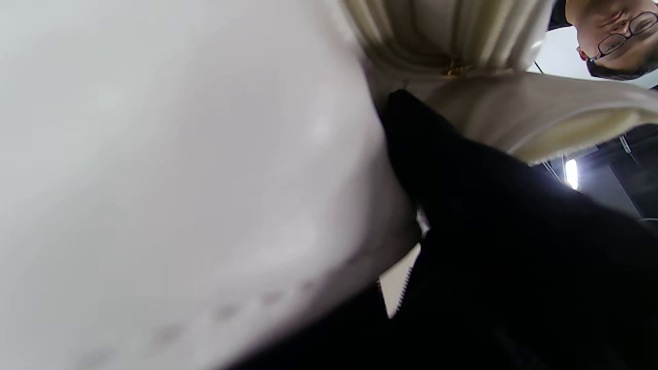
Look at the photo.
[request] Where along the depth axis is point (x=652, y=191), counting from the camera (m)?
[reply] 2.00
